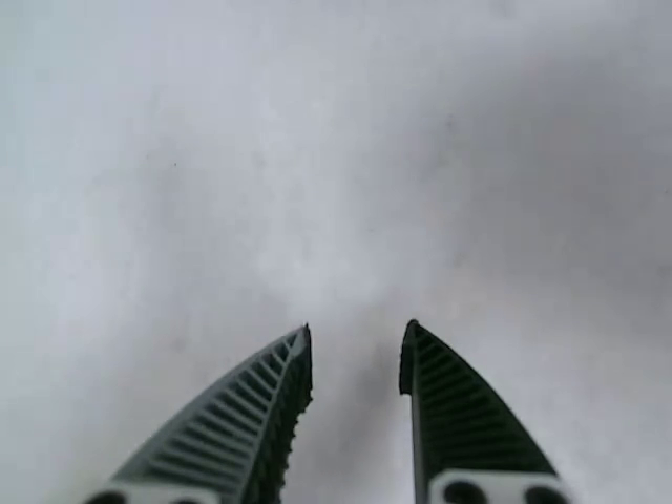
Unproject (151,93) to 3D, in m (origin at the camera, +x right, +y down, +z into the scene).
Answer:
(-0.070, -0.059, 0.180)

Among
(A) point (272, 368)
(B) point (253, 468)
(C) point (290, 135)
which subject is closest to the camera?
(B) point (253, 468)

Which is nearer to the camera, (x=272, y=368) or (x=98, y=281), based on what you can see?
(x=272, y=368)

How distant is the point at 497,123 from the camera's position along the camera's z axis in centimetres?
14.4

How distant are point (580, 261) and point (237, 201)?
0.351 ft

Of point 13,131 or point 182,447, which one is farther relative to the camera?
point 13,131

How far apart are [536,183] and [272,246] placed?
83 mm

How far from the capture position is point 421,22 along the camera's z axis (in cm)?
15.7

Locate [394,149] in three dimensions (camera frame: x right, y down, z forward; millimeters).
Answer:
(19, -32, 151)

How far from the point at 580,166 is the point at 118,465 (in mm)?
170

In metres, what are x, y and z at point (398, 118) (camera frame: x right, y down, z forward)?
(0.020, -0.043, 0.152)

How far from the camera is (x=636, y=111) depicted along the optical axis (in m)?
0.133

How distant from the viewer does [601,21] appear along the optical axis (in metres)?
0.141

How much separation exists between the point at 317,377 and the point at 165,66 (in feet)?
0.424

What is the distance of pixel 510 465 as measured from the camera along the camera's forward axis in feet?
0.265

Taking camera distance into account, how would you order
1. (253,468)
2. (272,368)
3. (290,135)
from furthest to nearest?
(290,135) → (272,368) → (253,468)

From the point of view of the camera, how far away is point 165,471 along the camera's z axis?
0.080 meters

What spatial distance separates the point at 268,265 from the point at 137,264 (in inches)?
1.97

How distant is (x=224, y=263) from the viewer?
159 millimetres

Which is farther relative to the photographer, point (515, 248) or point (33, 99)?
point (33, 99)

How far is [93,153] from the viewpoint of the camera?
0.597 feet

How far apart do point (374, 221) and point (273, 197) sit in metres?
0.036

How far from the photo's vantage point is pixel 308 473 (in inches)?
5.45
